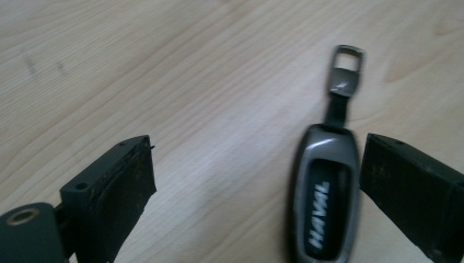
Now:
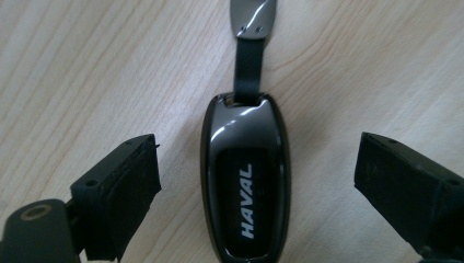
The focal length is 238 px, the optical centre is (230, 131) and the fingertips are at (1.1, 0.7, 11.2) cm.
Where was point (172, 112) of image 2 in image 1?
[272, 132]
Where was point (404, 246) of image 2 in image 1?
out of view
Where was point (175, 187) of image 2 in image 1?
[258, 190]
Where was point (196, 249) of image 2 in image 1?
[261, 253]
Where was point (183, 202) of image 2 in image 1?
[261, 204]
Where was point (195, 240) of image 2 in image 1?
[262, 243]
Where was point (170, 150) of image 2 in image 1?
[262, 159]
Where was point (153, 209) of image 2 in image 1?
[228, 206]
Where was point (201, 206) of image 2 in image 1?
[278, 210]
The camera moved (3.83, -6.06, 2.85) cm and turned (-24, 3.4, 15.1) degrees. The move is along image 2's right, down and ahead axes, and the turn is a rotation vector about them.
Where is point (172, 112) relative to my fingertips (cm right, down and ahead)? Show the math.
Match in image 1: (272, 132)
Lens distortion: small
With the camera's turn undone = (272, 132) rotated by (24, -3.4, -15.1) degrees = (246, 17)
Parallax in y = 17 - 112 = -95 px
Pixels from centre = 17 - 131 = -114 px
Depth = (focal length * move down - pixels from centre * move ahead) / parallax = (238 * (-6.06) - (-114) * 2.85) / (-95) = (-1442.28 - (-324.9)) / (-95) = -1117.38 / (-95) = 11.8 cm
Right of the camera = (x - centre x) * depth / focal length = (172 - 230) * 11.8 / 238 = -2.9 cm
Down from the camera = (y - centre y) * depth / focal length = (112 - 131) * 11.8 / 238 = -0.9 cm
Offset = (right, down, depth) - fingertips = (-2.9, -0.9, 11.8) - (1.1, 0.7, 11.2) = (-4.0, -1.6, 0.6) cm
Would closing now pinch that exact spot? maybe
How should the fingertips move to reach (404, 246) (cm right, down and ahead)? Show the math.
Match in image 1: out of view, so can't triangulate
Depth: about 12.4 cm
Right of the camera: about 9.2 cm
Down from the camera: about 6.1 cm
Offset = (right, down, depth) - fingertips = (9.2, 6.1, 12.4) - (1.1, 0.7, 11.2) = (8.1, 5.4, 1.2) cm
Would closing now pinch that exact spot? no
